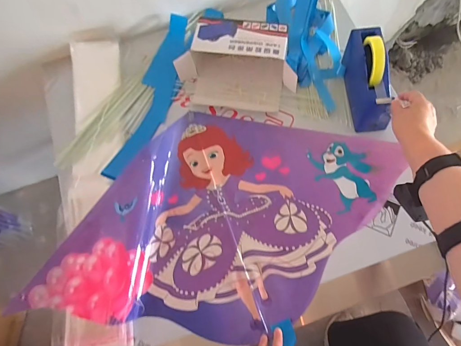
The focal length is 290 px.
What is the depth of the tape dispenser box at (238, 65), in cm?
67.5
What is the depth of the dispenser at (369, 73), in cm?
62.3
